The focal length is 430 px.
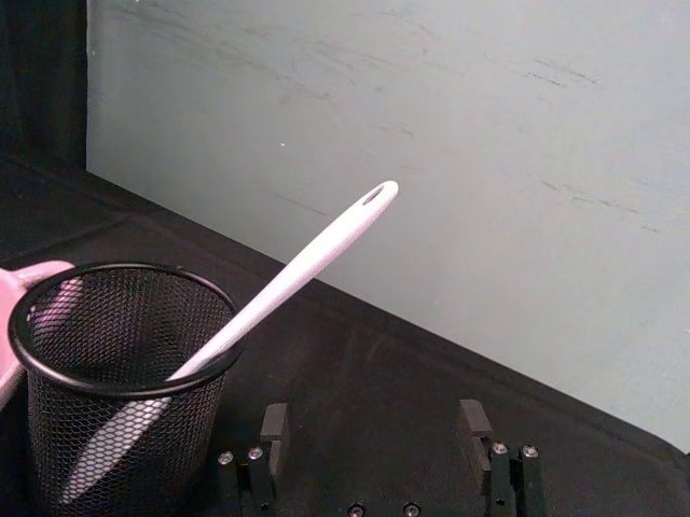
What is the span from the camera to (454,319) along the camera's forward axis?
2.470ft

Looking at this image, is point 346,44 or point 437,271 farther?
point 437,271

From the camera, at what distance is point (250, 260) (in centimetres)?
41.8

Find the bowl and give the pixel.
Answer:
(26, 279)

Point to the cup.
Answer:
[178,442]

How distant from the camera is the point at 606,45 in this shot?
548 millimetres

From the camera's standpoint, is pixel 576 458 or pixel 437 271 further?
pixel 437 271

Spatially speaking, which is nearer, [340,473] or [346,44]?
[340,473]

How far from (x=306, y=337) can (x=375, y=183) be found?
405mm

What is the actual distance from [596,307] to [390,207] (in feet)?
1.20

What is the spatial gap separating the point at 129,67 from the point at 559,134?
2.425 ft

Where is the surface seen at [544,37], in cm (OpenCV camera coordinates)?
(26.9, -29.8, 56.4)

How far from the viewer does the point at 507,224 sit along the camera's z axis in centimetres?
66.7

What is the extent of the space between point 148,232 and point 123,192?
86 millimetres

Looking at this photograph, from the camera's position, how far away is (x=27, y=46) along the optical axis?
0.72 meters

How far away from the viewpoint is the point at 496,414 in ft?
1.14

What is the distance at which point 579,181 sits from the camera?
0.61 m

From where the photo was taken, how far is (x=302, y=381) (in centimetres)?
32.1

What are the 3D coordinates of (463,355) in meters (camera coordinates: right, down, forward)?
(0.112, 0.091, 0.399)
